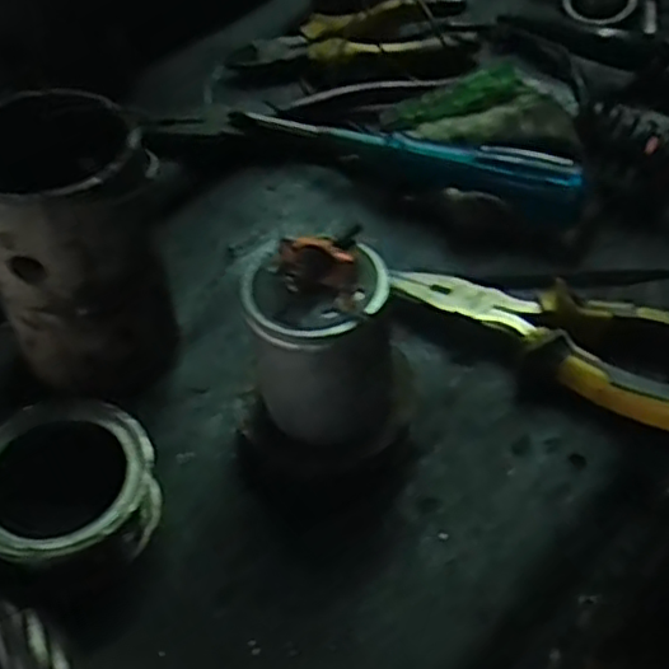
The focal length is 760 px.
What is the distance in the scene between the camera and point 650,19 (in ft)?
1.63

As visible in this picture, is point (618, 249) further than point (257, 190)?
No

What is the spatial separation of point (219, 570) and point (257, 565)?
14mm

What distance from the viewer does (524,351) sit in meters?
0.32

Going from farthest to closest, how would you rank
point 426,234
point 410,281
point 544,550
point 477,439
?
point 426,234 > point 410,281 > point 477,439 > point 544,550

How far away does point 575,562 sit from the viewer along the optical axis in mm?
282

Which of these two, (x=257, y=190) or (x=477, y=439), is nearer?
(x=477, y=439)

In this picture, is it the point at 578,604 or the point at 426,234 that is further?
the point at 426,234

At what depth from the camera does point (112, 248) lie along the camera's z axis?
11.02 inches

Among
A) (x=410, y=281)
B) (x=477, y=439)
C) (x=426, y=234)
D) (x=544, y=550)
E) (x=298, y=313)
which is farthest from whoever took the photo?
(x=426, y=234)

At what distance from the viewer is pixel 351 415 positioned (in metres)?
0.28

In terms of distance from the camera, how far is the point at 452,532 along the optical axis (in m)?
0.28

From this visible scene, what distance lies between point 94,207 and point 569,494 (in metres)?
0.20

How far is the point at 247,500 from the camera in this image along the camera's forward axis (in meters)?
0.30

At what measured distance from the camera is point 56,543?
251 mm

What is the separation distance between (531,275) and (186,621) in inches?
8.95

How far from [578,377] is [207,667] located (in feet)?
0.58

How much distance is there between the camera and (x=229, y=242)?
404 mm

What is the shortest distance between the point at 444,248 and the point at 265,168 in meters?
0.12

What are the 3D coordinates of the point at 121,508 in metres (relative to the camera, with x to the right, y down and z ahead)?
(-0.072, 0.059, 0.258)

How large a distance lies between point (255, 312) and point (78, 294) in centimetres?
7.7

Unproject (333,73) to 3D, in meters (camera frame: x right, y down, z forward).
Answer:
(0.000, -0.164, 0.482)

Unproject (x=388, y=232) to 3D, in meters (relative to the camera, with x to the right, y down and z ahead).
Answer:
(0.029, -0.054, 0.405)
